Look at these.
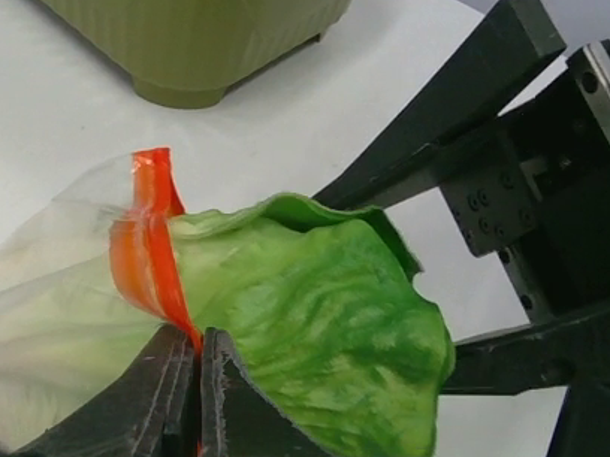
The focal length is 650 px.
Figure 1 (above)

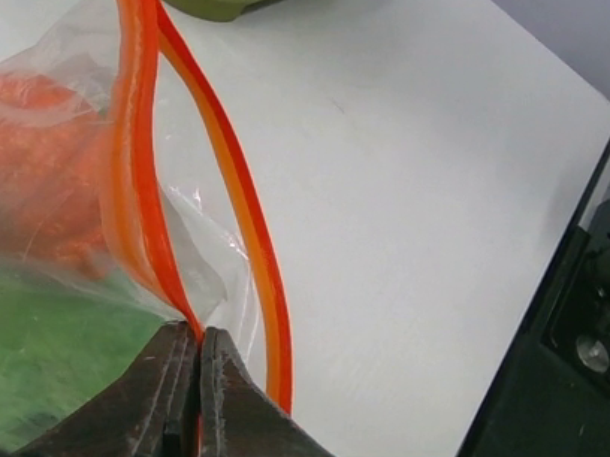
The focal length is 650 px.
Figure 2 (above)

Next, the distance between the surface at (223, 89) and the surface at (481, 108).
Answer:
0.260 m
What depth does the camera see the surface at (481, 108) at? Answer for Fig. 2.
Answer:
0.621 m
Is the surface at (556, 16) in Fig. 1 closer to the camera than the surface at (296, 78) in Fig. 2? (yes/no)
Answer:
no
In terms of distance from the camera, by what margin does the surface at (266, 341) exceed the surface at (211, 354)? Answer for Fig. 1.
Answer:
0.059 m
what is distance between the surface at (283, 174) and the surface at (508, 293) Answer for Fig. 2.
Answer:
0.194 m
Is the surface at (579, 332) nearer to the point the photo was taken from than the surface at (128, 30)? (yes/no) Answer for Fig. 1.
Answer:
yes
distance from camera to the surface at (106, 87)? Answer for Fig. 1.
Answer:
0.491 m
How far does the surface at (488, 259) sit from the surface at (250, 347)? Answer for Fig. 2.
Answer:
0.230 m
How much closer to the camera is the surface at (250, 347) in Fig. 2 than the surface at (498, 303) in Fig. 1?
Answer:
0.101 m
